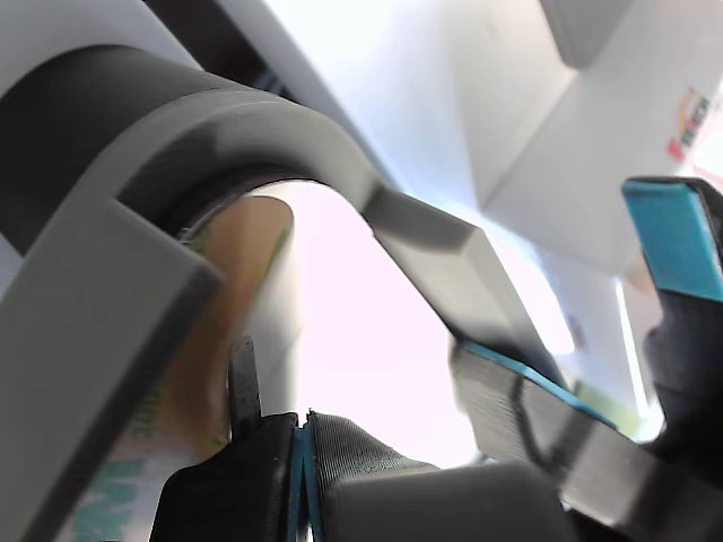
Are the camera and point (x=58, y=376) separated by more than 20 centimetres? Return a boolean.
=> false
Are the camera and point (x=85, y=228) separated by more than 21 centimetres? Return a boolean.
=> false
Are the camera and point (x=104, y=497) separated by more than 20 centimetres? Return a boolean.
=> false
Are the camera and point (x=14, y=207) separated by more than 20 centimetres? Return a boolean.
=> false
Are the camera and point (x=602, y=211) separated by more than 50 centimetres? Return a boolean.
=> false
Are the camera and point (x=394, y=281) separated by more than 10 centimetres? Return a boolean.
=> true
